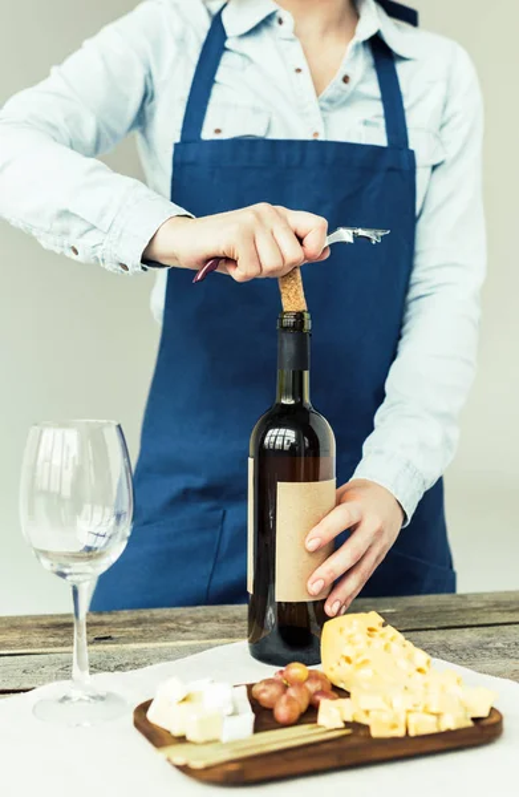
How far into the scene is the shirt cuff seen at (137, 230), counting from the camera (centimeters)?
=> 135.8 cm
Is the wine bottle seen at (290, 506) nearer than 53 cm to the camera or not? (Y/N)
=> N
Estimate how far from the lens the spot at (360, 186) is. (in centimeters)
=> 166.5 cm
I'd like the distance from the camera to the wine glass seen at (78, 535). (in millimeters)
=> 1093 mm
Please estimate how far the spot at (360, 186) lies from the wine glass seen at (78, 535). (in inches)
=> 28.0 in
